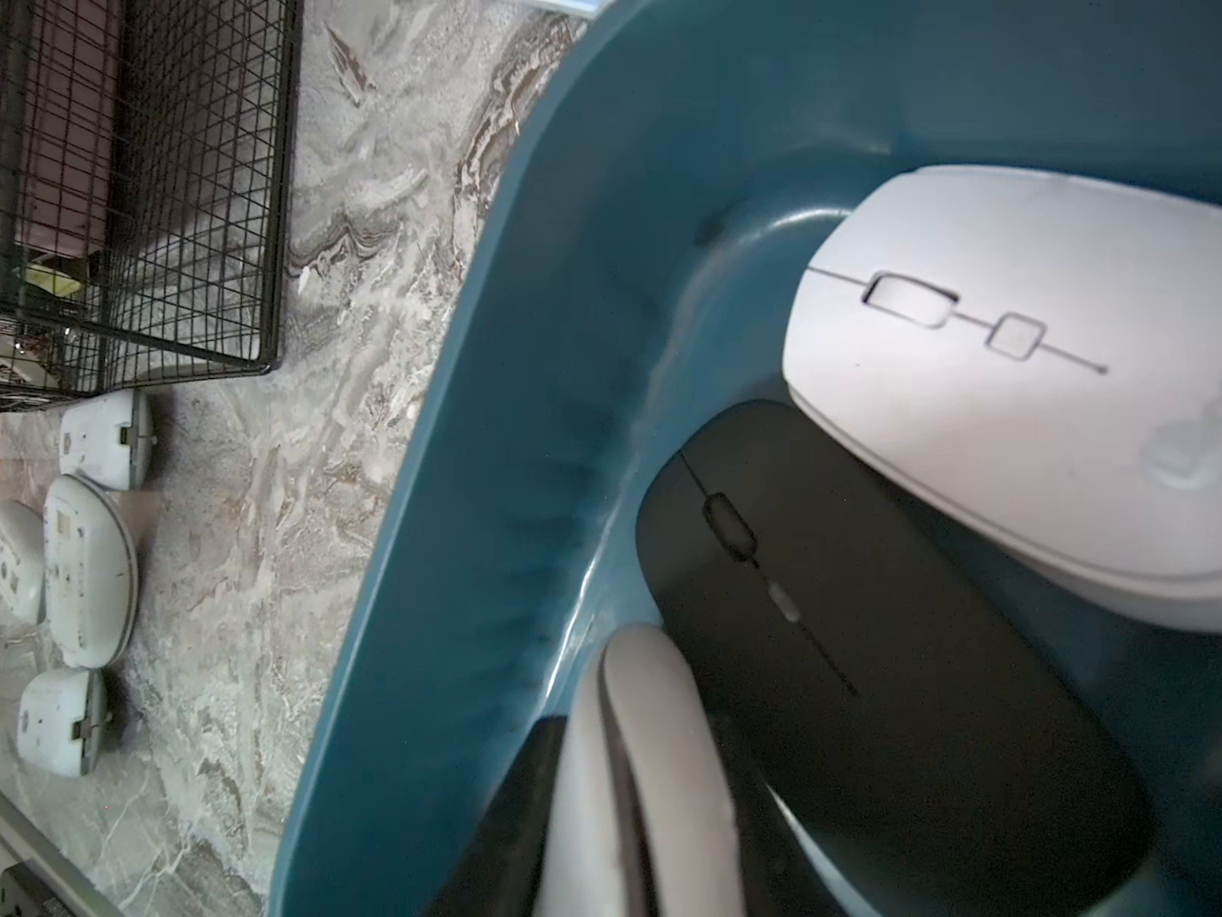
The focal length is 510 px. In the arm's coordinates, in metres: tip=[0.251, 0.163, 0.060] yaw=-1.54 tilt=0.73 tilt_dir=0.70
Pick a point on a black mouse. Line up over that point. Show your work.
Black mouse: at (945, 769)
Spot straight below the gripper: (728, 669)
Error right in the image ≈ 0.049 m
Error up in the image ≈ -0.003 m
Image right, in the arm's axes = (cos(yaw), sin(yaw)) = (cos(-1.54), sin(-1.54)) = (0.031, -1.000)
Image up, in the arm's axes = (-sin(yaw), cos(yaw)) = (1.000, 0.031)
Move = error right * image right + error up * image up = 0.049 * (0.031, -1.000) + (-0.003) * (1.000, 0.031) = (-0.001, -0.049) m
Target = tip + move = (0.251, 0.163) + (-0.001, -0.049) = (0.250, 0.114) m
Distance to move = sqrt((-0.001)^2 + (-0.049)^2) = 0.049 m
Already lined up (within 0.02 m)? 0.049 >= 0.02, so no
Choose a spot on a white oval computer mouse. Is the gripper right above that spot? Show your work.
White oval computer mouse: at (1107, 364)
Spot straight below the gripper: (728, 669)
Error right in the image ≈ 0.074 m
Error up in the image ≈ 0.063 m
Image right, in the arm's axes = (cos(yaw), sin(yaw)) = (cos(-1.54), sin(-1.54)) = (0.031, -1.000)
Image up, in the arm's axes = (-sin(yaw), cos(yaw)) = (1.000, 0.031)
Move = error right * image right + error up * image up = 0.074 * (0.031, -1.000) + 0.063 * (1.000, 0.031) = (0.065, -0.072) m
Target = tip + move = (0.251, 0.163) + (0.065, -0.072) = (0.316, 0.091) m
Distance to move = sqrt(0.065^2 + (-0.072)^2) = 0.097 m
Lined up (within 0.02 m)? 0.097 >= 0.02, so no
